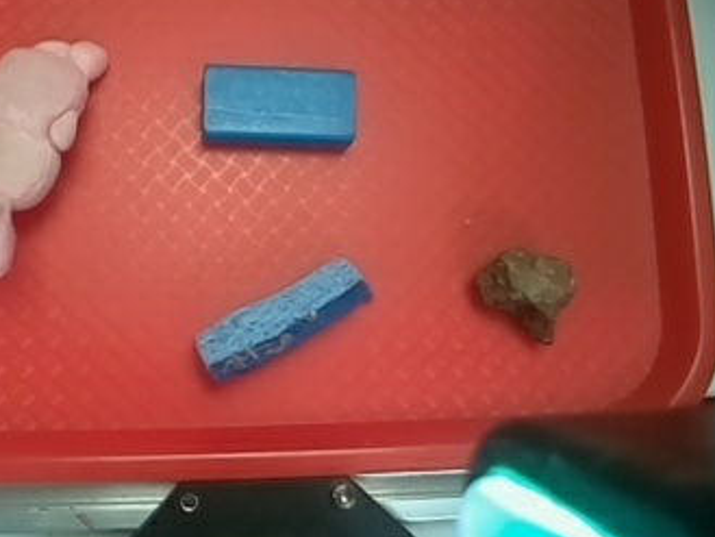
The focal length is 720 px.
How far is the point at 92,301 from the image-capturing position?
0.28 m

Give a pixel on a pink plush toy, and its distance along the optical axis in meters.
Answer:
(18, 146), 0.260 meters

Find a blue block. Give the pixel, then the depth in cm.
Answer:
(279, 105), 29.7 cm

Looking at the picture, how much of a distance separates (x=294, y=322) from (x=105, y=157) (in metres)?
0.10

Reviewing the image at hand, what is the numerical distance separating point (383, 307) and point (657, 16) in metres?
0.18

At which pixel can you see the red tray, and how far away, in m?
(201,448), 0.271 m

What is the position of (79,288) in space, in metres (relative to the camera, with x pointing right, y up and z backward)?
(-0.112, -0.008, -0.281)

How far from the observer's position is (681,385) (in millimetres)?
315

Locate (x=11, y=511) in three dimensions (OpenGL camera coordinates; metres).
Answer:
(-0.139, -0.101, -0.271)

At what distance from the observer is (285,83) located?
299 mm

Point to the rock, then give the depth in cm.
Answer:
[527,292], 30.1 cm

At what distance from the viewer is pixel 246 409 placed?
0.947 ft

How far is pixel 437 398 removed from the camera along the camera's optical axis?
304 millimetres

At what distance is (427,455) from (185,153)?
0.16 meters

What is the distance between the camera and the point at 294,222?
30.2 centimetres

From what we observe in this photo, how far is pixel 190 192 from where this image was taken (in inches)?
11.61

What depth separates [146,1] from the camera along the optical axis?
11.86 inches

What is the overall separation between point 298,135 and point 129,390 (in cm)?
12.6

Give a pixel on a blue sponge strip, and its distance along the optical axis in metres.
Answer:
(283,316), 0.283 metres
